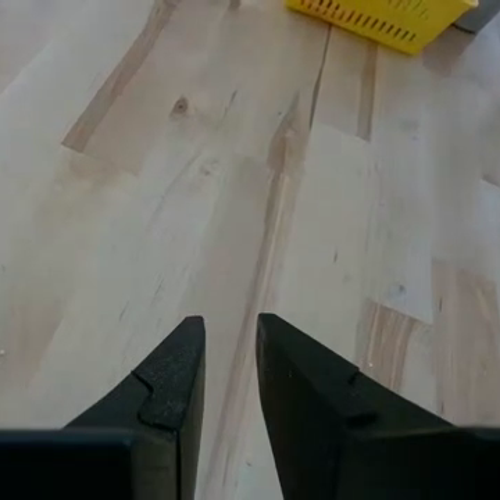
Q1. Starting from the current fingertip position, how should the arm move in the gripper frame to reach the yellow tray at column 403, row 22?
(A) 166 mm to the left / 110 mm down / 319 mm forward
(B) 166 mm to the right / 110 mm down / 319 mm forward
(C) 166 mm to the left / 110 mm up / 319 mm forward
(D) 166 mm to the right / 110 mm up / 319 mm forward
A1. (D)

